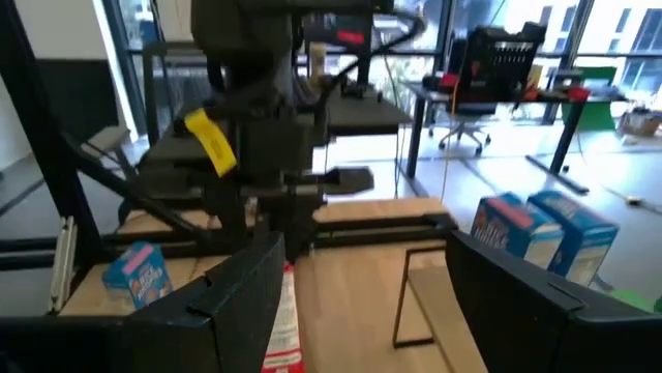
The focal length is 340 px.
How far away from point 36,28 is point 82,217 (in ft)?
11.281

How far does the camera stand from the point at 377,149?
10.987 feet

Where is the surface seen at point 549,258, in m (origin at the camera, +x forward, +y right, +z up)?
(0.314, 0.200, -0.067)

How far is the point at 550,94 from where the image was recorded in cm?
230.4

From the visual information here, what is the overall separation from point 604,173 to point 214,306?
3.780 meters

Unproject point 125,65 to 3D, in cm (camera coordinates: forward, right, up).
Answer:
(322.7, -206.1, 118.1)

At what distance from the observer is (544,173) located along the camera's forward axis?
2.983 m

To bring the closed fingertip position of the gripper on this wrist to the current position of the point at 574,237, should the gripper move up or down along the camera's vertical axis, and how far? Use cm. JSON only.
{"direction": "down", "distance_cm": 2.9}

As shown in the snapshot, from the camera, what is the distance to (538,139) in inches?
142.90

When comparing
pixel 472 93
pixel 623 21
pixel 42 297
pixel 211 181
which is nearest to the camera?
pixel 211 181

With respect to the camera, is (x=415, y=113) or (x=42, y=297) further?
(x=415, y=113)

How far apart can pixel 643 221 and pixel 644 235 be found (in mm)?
209

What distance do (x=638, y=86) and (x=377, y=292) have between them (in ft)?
16.512

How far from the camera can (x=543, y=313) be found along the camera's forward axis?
62 millimetres

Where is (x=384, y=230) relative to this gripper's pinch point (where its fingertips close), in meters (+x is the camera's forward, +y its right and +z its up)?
(0.635, 0.092, -0.076)

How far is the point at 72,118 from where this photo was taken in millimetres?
3087

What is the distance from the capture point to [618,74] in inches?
152.49

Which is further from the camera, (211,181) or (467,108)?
(467,108)

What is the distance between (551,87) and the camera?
2.452m

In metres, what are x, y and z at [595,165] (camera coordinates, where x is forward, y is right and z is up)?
(3.121, 2.415, 0.210)

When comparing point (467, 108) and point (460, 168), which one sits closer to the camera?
point (467, 108)

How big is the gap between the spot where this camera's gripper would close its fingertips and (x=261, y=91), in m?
0.166

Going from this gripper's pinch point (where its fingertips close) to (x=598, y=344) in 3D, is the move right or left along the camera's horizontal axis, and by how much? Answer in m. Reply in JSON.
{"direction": "right", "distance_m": 0.029}

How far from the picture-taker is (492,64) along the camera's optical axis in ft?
6.669

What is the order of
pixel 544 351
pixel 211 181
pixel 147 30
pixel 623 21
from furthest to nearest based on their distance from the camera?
1. pixel 623 21
2. pixel 147 30
3. pixel 211 181
4. pixel 544 351

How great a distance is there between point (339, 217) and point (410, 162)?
2186mm

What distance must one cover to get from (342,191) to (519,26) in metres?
2.383
